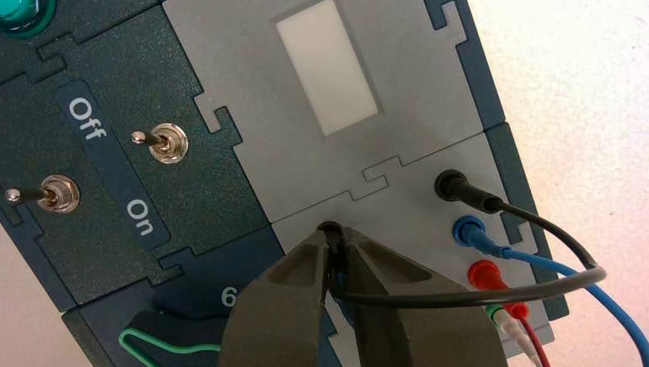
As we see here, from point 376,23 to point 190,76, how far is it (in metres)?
0.077

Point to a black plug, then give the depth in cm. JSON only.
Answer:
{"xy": [465, 194], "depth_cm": 13.7}

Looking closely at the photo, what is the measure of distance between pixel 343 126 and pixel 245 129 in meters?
0.040

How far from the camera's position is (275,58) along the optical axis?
14.2 centimetres

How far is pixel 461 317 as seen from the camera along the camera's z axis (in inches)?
2.91

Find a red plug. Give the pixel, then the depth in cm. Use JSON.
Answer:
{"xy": [484, 273], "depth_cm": 16.2}

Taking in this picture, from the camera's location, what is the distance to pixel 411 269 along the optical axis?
0.315 ft

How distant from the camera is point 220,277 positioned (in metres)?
0.161

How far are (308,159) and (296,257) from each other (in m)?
0.056

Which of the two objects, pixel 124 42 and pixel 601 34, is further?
pixel 601 34

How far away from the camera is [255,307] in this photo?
0.247ft

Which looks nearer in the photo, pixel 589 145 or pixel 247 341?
pixel 247 341

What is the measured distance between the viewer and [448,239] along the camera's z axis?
0.529 ft

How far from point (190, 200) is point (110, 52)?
67 millimetres

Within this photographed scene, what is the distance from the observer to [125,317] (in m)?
0.163

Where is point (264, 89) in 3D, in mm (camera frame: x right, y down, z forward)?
(-24, -38, 145)

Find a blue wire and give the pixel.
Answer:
[629,324]

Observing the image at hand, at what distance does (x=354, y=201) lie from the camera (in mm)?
156

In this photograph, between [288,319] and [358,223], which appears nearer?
[288,319]

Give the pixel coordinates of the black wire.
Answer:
(586,277)

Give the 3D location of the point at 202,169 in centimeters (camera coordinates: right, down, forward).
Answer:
(-5.1, -0.6, 15.0)
